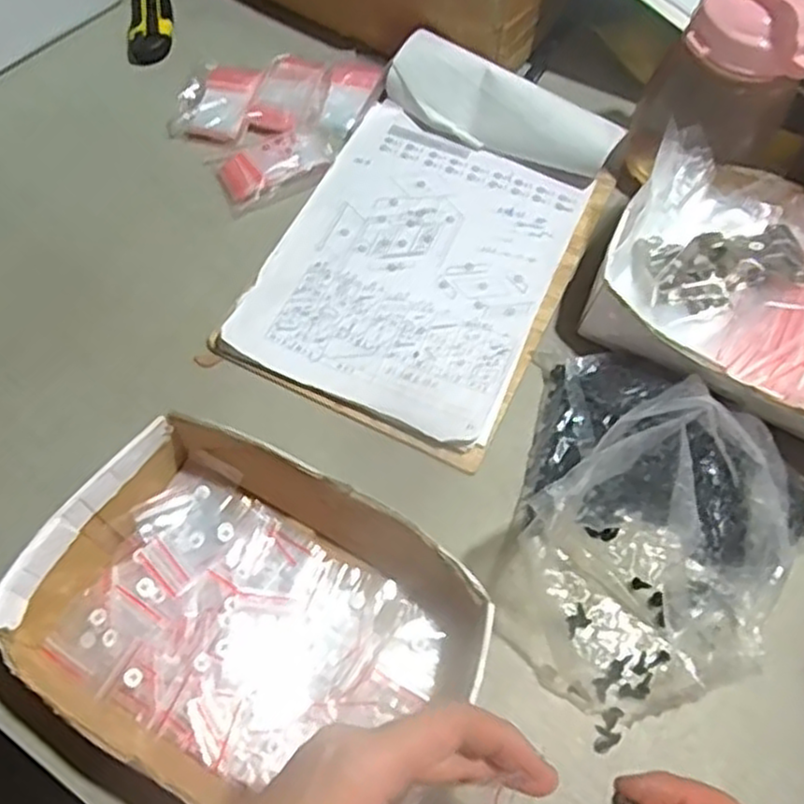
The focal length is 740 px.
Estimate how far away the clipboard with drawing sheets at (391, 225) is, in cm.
58.8
